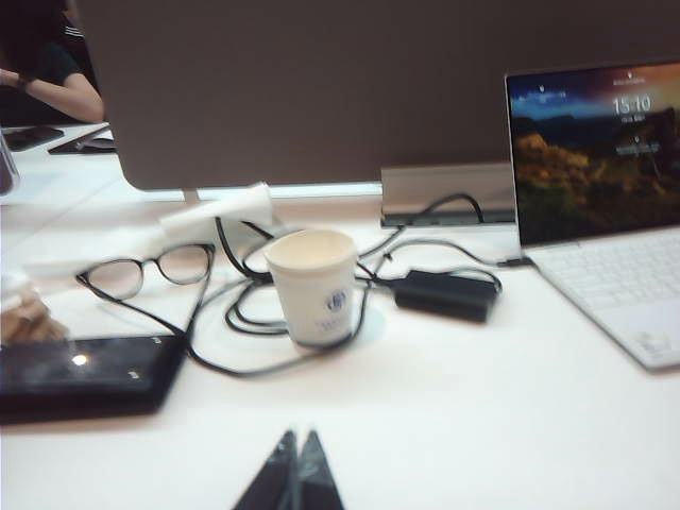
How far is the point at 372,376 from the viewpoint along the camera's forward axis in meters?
0.387

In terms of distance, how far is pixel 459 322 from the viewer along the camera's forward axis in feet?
1.463

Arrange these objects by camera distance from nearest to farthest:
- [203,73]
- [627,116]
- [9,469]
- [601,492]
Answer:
[601,492] → [9,469] → [627,116] → [203,73]

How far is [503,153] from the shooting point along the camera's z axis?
71.9cm

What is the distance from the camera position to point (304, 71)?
2.262 feet

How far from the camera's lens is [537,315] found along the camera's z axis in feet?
1.470

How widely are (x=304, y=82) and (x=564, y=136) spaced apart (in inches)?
14.21

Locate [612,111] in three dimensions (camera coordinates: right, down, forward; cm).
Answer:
(30.0, -16.5, 55.2)

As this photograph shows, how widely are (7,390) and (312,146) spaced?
505 millimetres

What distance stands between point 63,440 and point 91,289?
19.6 centimetres

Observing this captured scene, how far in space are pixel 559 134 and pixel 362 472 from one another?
43.0 centimetres

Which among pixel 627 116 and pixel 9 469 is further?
pixel 627 116

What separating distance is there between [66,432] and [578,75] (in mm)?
602

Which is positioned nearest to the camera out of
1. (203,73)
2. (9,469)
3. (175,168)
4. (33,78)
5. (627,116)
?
(9,469)

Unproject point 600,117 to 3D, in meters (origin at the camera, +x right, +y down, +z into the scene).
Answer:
(0.286, -0.158, 0.551)

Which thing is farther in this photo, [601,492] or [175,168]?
[175,168]

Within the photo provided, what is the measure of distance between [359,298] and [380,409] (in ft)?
0.515

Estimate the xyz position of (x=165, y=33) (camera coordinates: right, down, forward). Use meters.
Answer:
(-0.259, -0.314, 0.683)

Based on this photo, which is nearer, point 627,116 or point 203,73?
point 627,116

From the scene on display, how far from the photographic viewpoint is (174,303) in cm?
51.2

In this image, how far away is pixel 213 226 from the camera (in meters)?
0.586

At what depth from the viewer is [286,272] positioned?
369 millimetres

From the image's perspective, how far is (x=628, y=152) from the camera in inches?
21.95
